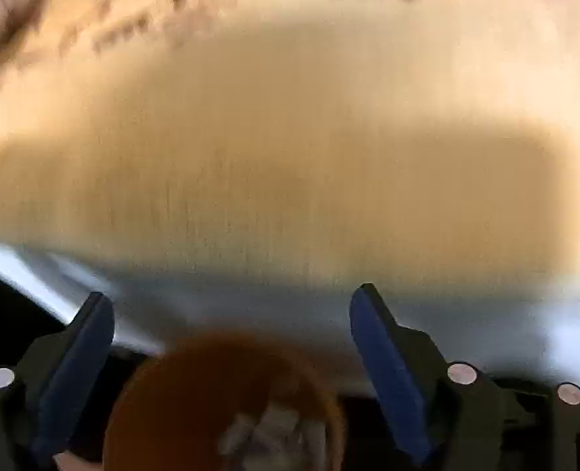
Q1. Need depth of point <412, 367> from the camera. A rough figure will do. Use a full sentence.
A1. From where the picture was taken, point <412, 367> is about 3 in away.

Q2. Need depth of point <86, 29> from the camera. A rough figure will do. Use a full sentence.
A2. From where the picture was taken, point <86, 29> is about 14 in away.

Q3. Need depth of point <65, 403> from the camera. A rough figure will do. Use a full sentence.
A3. From where the picture was taken, point <65, 403> is about 3 in away.

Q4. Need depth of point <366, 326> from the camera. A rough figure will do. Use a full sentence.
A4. From where the picture was taken, point <366, 326> is about 4 in away.

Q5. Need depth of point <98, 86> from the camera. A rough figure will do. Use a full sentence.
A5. From where the picture was taken, point <98, 86> is about 10 in away.

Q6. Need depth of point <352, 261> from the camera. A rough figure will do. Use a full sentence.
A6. From where the picture was taken, point <352, 261> is about 7 in away.

